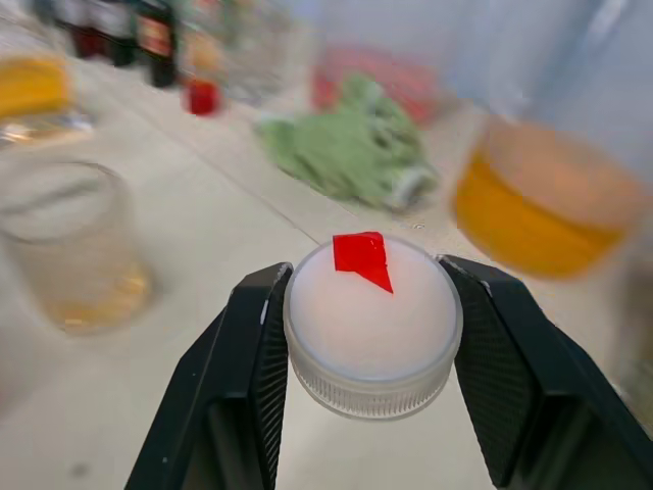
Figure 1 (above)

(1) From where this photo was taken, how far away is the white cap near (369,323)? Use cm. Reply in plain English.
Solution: The distance between the lens and the white cap near (369,323) is 7.8 cm.
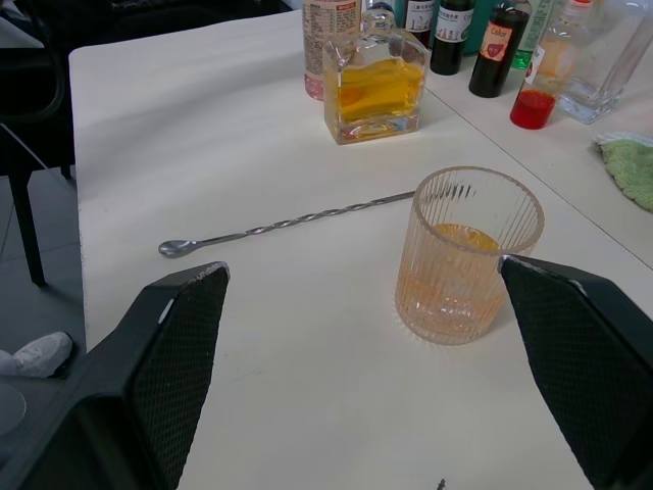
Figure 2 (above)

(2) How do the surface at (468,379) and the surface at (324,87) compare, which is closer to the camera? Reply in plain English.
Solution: Of the two, the surface at (468,379) and the surface at (324,87), the one nearest the camera is the surface at (468,379).
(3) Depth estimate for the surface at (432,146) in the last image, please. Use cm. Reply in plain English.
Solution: The camera sees the surface at (432,146) in the last image at a depth of 40.4 cm.
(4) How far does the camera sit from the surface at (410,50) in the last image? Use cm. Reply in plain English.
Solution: The surface at (410,50) in the last image is at a depth of 36.8 cm.
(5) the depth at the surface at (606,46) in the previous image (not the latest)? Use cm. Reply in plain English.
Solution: By my estimate, the surface at (606,46) in the previous image (not the latest) is 24.3 cm from the camera.
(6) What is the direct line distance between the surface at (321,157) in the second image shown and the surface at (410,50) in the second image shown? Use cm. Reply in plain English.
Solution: distance from the surface at (321,157) in the second image shown to the surface at (410,50) in the second image shown is roughly 12.7 cm
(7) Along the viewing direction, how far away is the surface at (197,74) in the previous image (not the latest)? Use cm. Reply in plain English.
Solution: In camera coordinates, the surface at (197,74) in the previous image (not the latest) has a depth of 42.8 cm.
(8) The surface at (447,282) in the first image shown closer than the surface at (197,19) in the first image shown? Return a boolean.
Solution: true
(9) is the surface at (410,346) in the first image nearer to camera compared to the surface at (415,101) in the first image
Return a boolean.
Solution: true
